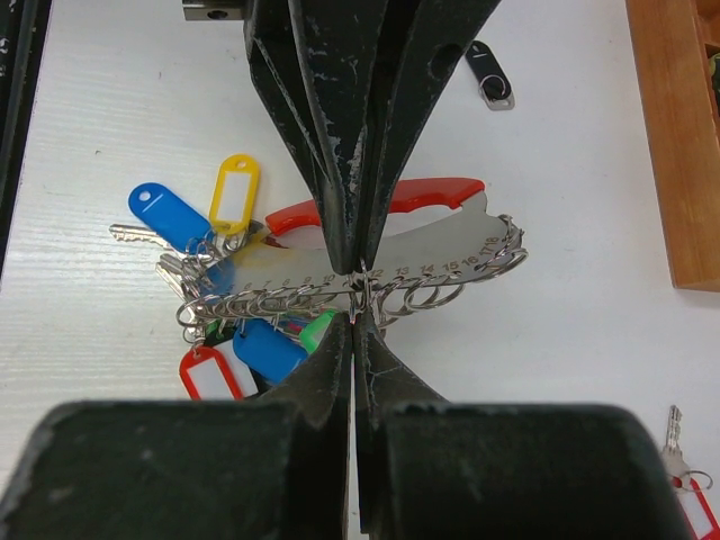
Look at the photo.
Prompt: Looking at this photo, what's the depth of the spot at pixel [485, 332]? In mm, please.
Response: Close to 266 mm.

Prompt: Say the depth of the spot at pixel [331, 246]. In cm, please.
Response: I'd say 14.7 cm.

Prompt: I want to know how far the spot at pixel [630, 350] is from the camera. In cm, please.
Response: I'd say 29.2 cm.

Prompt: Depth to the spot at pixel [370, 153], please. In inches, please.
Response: Roughly 4.7 in from the viewpoint.

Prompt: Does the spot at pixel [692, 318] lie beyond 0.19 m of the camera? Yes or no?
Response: Yes

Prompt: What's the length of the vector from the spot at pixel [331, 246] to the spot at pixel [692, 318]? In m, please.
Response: About 0.302 m.

